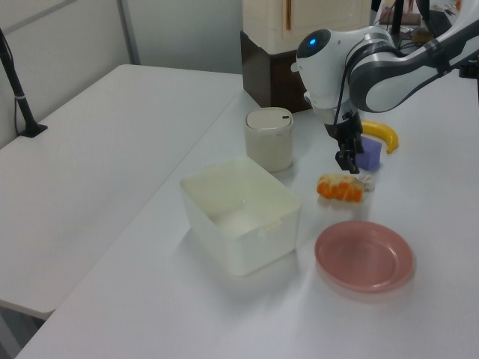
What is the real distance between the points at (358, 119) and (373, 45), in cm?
19.1
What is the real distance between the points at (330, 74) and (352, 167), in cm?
24.8
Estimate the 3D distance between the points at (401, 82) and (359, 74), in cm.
7.0
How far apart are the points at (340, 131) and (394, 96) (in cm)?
19.3
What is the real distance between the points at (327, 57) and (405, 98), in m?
0.155
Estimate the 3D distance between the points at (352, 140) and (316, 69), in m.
0.227
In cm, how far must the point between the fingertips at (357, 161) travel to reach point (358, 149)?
3.0
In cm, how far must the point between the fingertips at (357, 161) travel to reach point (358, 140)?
5.2
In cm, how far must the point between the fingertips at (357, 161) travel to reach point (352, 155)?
7.2
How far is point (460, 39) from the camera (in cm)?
73.0
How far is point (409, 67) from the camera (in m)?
0.753
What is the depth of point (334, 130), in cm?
96.2
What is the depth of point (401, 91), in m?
0.773
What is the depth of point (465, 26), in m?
0.729
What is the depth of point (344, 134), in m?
0.964
